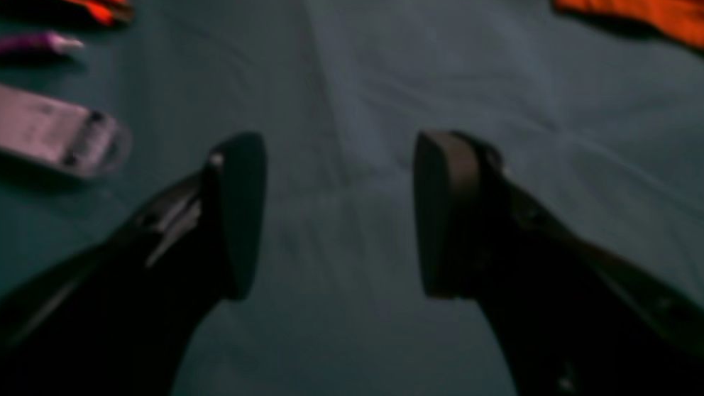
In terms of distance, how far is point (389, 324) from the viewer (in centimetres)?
22.6

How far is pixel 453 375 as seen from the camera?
0.214m

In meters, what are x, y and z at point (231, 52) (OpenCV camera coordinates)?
(-0.097, -0.116, 0.307)

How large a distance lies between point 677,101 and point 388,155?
7.79 inches

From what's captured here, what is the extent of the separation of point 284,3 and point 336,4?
44mm

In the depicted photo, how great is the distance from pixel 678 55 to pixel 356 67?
9.01 inches

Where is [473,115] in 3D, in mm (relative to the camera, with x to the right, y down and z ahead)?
(84, -57, 267)

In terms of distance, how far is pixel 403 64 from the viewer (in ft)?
0.940

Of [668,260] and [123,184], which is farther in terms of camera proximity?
[123,184]

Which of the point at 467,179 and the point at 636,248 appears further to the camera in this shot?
the point at 636,248

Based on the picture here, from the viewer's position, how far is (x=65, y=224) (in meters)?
0.269

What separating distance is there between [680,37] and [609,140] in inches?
4.13

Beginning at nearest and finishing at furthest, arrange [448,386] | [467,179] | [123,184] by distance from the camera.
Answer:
[467,179] → [448,386] → [123,184]

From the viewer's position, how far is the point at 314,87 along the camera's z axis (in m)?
0.288

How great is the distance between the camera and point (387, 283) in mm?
234

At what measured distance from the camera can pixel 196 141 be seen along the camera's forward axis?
282 millimetres

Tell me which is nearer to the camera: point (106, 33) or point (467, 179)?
point (467, 179)

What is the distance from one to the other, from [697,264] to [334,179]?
0.725 feet

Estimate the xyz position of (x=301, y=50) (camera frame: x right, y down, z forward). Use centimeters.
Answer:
(-4.0, -11.6, 30.1)

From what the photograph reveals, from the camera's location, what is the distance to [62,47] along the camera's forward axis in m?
0.307

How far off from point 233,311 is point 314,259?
0.058 m

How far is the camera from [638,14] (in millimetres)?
279

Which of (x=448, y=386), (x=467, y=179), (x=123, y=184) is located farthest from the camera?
(x=123, y=184)
